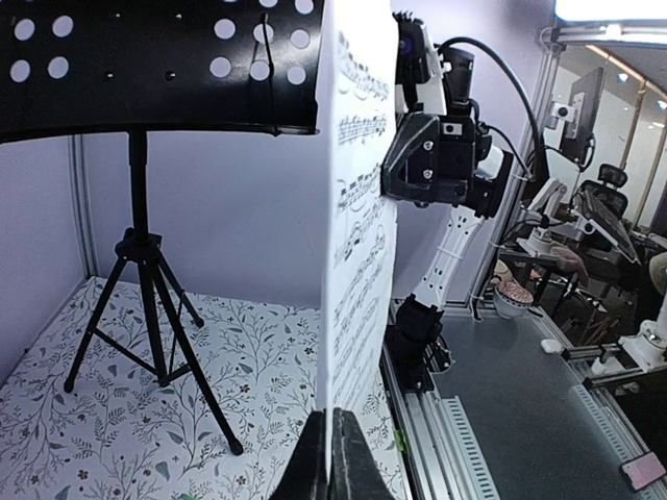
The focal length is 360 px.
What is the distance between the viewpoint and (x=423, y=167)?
247 mm

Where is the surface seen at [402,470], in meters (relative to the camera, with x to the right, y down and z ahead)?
(0.015, 0.047, 0.062)

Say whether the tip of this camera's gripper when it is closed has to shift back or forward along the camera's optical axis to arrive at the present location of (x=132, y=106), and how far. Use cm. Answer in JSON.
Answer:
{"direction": "forward", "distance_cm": 20.0}

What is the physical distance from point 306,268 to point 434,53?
2.172 feet

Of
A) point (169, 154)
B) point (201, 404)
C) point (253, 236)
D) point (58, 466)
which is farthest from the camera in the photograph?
point (253, 236)

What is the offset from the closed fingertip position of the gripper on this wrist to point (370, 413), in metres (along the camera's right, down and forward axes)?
(0.070, 0.240, 0.475)

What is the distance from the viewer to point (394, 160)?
19.8 centimetres

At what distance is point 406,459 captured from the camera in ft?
0.214

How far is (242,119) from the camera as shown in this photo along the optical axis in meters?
0.349

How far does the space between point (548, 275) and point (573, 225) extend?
4.156ft

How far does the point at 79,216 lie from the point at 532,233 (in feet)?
5.259

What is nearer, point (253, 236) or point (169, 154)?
point (169, 154)

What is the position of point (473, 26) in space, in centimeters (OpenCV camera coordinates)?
(29.8, -45.5, 60.2)

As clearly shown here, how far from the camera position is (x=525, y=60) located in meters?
0.637

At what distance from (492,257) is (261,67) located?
29.27 inches

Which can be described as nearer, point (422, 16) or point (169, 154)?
point (422, 16)

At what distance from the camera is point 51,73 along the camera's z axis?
0.793 ft

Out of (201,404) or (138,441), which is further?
(201,404)

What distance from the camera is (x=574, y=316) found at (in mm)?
2177

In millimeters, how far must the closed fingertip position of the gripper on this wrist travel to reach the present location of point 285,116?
339

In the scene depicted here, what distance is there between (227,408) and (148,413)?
13.4 cm

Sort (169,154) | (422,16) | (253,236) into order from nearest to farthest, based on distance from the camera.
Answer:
1. (422,16)
2. (169,154)
3. (253,236)

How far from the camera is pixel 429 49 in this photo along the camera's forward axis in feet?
0.745

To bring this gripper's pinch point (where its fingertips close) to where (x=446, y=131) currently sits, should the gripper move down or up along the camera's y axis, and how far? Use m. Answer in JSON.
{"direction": "up", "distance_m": 0.140}

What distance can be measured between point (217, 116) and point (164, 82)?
0.218 ft

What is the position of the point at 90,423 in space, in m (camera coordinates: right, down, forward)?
(-0.380, 0.282, 0.424)

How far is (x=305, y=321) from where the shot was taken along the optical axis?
0.775m
